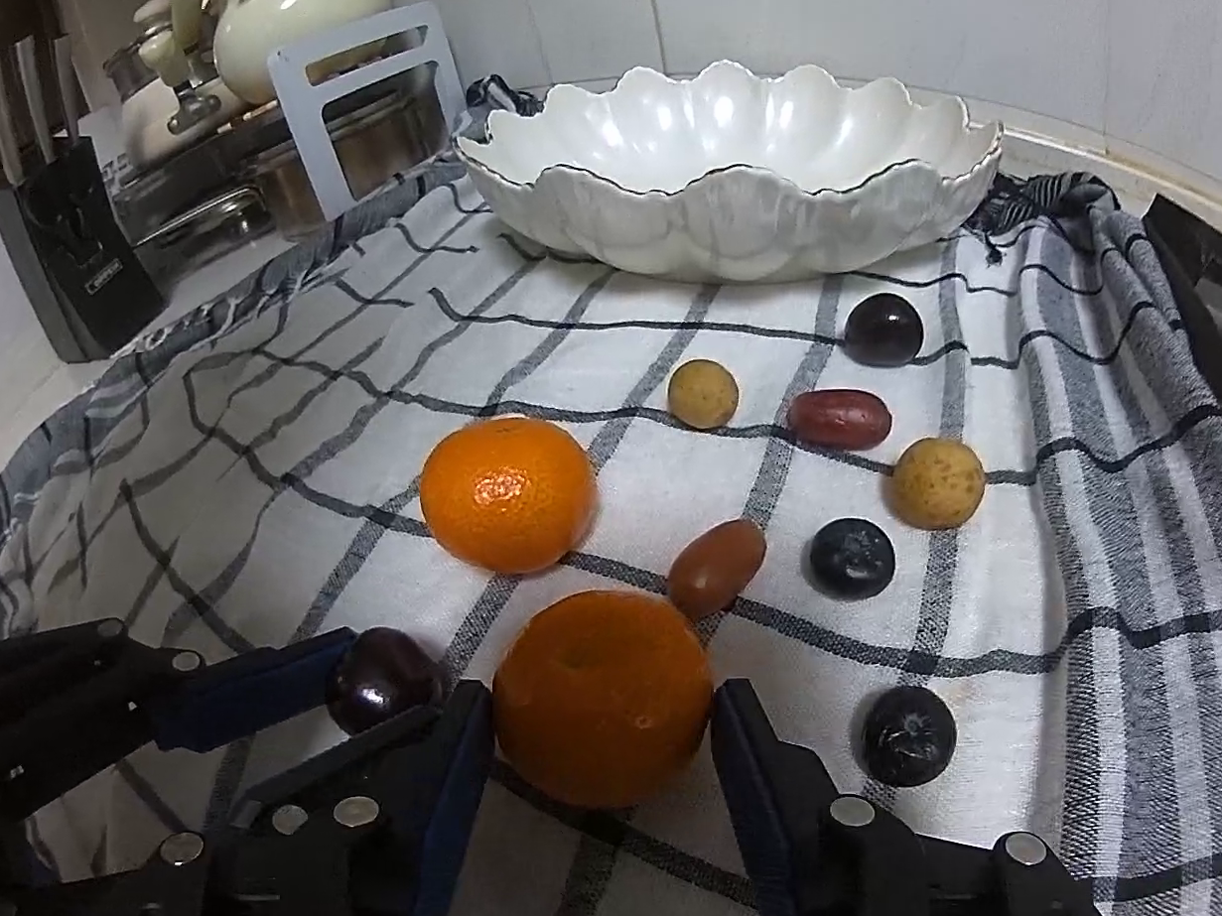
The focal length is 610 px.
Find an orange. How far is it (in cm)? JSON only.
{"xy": [602, 687], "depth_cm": 10.6}
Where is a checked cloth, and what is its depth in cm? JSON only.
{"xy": [1103, 619], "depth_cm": 10.9}
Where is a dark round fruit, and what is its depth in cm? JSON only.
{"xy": [910, 731], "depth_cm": 11.2}
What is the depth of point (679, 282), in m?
0.26
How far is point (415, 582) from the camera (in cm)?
17.6
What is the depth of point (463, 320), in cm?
27.3
